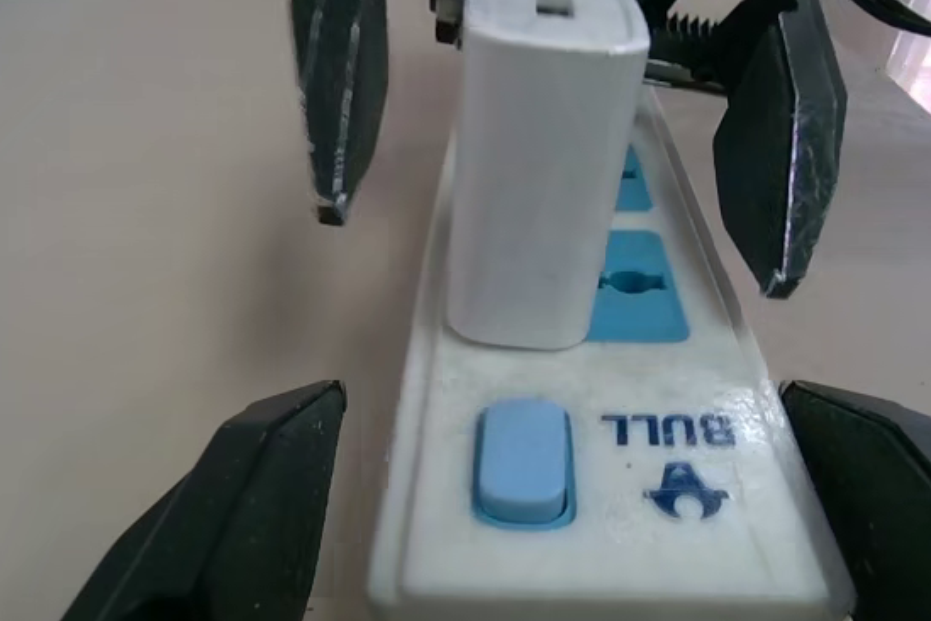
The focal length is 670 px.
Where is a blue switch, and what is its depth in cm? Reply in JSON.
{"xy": [524, 453], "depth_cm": 8.5}
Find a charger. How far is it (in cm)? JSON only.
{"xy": [538, 150], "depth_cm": 8.5}
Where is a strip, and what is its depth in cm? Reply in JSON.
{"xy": [633, 506], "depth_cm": 8.3}
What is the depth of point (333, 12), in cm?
10.3
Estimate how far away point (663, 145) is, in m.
0.160
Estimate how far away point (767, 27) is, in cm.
11.8
